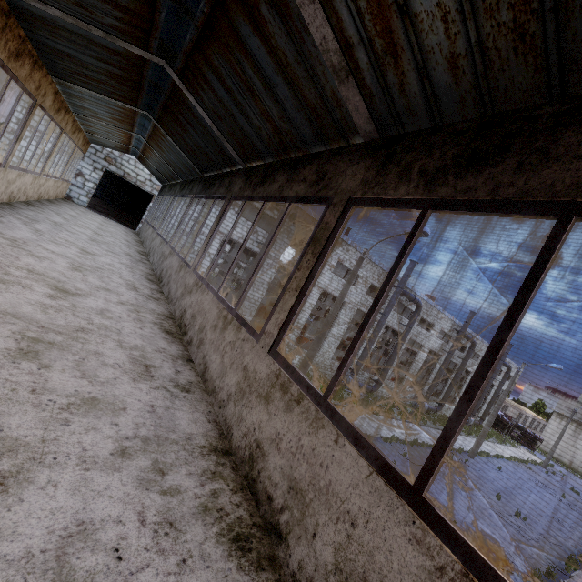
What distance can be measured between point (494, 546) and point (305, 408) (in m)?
17.6

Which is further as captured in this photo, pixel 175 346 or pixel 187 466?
pixel 175 346

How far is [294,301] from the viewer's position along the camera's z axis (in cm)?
253

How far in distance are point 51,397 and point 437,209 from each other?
111 inches

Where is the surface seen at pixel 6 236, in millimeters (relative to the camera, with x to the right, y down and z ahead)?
(-4509, -859, 4617)

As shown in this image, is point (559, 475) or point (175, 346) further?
point (559, 475)

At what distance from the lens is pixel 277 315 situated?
2.64 metres

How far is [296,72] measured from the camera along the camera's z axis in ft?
8.55

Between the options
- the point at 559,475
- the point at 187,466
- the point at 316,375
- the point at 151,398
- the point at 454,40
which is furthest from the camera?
the point at 559,475

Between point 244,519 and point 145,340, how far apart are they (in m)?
2.42

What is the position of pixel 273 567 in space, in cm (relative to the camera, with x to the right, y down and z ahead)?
(-10, 154, 161)

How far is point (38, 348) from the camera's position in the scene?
94.4 inches

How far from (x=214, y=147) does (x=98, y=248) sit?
3.99 m

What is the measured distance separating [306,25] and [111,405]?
3.20m

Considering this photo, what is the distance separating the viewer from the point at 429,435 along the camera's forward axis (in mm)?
25484

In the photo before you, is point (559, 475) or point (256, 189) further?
point (559, 475)

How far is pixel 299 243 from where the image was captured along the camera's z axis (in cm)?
3525

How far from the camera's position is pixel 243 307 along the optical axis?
20203mm

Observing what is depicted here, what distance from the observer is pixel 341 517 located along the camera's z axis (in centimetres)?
150

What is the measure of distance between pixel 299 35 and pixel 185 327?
369 cm

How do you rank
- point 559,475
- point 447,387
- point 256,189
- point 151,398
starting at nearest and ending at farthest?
point 151,398 → point 256,189 → point 447,387 → point 559,475

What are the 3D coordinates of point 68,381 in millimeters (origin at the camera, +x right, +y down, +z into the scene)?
(-1688, 687, 2209)

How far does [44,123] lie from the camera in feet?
42.3
